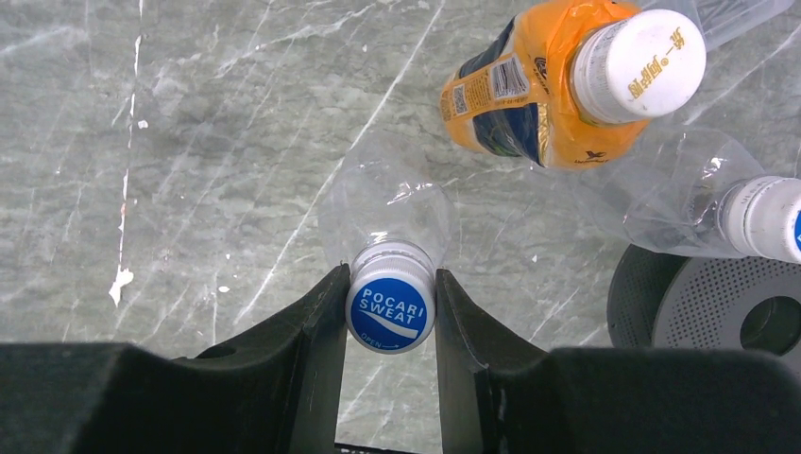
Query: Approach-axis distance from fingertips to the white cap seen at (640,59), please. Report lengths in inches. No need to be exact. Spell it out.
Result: One inch.
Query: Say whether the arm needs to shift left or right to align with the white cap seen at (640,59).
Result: Right.
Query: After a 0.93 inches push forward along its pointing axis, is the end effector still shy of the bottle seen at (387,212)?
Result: Yep.
